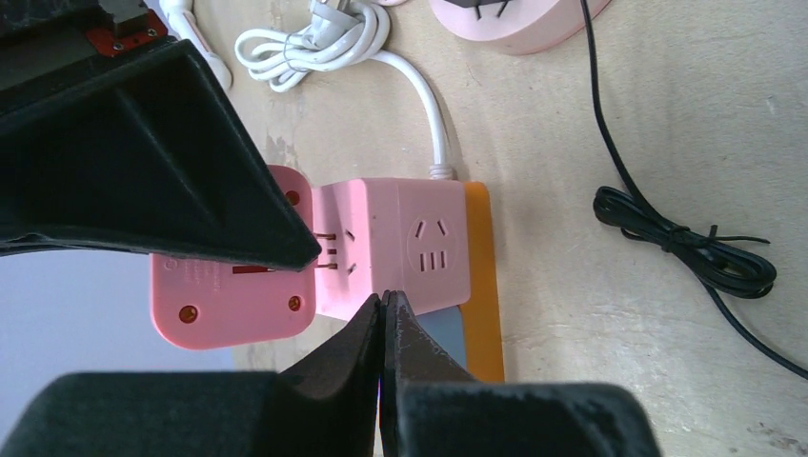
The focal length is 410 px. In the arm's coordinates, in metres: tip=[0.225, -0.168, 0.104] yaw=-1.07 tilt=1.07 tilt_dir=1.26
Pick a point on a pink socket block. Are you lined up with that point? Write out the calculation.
Pink socket block: at (393, 219)
Where the gripper would land if it went straight down: (535, 264)
Offset right in the picture ≈ -0.015 m
Offset up in the picture ≈ 0.027 m
Picture right, in the arm's axes = (cos(yaw), sin(yaw)) = (cos(-1.07), sin(-1.07)) = (0.480, -0.877)
Picture up, in the arm's axes = (-sin(yaw), cos(yaw)) = (0.877, 0.480)
Move = offset right · picture right + offset up · picture up = -0.015 · (0.480, -0.877) + 0.027 · (0.877, 0.480) = (0.016, 0.026) m
Goal = tip + move = (0.225, -0.168) + (0.016, 0.026) = (0.241, -0.142) m
Length of the move = √(0.016² + 0.026²) = 0.031 m
Lined up (within 0.02 m)? 0.031 ≥ 0.02, so no
